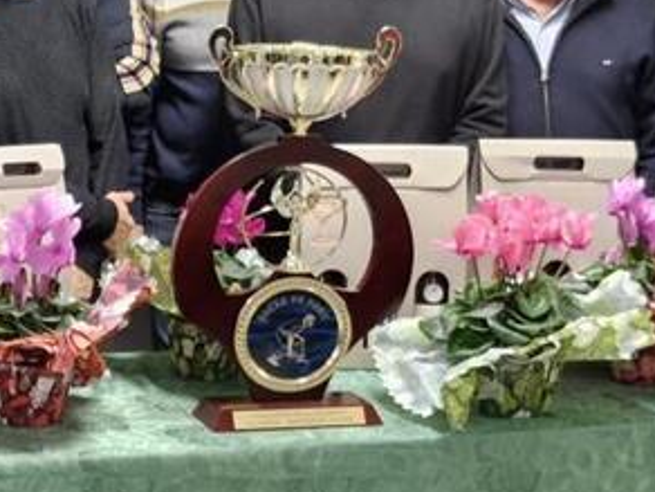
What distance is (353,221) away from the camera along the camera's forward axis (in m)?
2.27

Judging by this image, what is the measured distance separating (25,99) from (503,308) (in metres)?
0.87

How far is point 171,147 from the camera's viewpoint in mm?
3271

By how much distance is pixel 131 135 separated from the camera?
126 inches

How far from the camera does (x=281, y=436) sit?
81.7 inches

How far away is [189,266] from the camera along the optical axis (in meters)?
2.10

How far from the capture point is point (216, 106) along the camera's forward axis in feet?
10.7

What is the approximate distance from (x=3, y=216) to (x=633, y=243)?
2.93 ft

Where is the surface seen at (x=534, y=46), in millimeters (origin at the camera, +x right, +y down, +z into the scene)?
(389, -378, 3160)

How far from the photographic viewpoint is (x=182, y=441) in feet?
6.69

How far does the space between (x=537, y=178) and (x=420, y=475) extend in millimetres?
543

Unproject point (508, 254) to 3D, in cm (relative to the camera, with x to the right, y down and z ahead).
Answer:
(23, 1, 217)

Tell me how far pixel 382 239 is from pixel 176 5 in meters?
1.32

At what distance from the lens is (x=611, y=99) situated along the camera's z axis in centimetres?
315

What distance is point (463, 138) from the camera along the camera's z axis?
2925 millimetres

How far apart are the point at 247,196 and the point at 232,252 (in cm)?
9

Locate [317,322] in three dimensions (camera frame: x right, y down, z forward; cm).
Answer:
(-1, 10, 213)

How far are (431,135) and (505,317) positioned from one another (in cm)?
80
